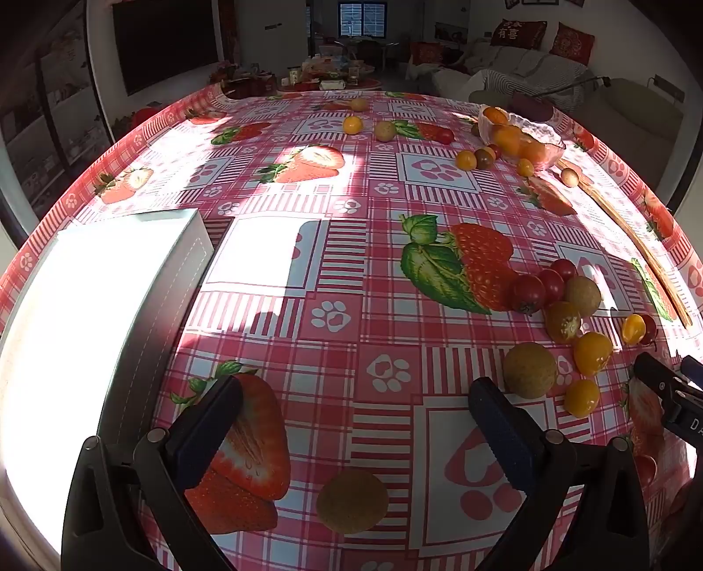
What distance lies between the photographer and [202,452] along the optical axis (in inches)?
2.66

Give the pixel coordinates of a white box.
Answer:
[88,308]

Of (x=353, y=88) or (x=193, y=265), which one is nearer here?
(x=193, y=265)

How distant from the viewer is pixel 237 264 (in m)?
0.15

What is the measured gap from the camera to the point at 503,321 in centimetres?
13.2

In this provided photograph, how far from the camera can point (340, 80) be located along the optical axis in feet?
4.27

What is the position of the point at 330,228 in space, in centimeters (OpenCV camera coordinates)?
(-1.6, -4.8, 17.4)

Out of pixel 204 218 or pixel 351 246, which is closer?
pixel 351 246

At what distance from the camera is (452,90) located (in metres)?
1.40

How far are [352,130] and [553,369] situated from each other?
30.3 centimetres

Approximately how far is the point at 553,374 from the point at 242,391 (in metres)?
0.14

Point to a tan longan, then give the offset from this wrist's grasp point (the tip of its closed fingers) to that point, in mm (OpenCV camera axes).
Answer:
(353, 502), offset (0, 32, -59)

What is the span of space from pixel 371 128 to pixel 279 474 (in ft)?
1.19

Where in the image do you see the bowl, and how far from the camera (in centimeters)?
[523, 141], 23.1 centimeters

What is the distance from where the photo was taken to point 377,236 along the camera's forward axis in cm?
16.9

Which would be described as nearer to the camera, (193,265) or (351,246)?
(193,265)

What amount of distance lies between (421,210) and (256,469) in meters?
0.19

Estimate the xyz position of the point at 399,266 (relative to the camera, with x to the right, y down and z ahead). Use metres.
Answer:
(0.026, -0.020, 0.154)

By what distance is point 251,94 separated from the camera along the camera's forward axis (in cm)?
249.2

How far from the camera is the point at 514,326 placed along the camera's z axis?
130mm
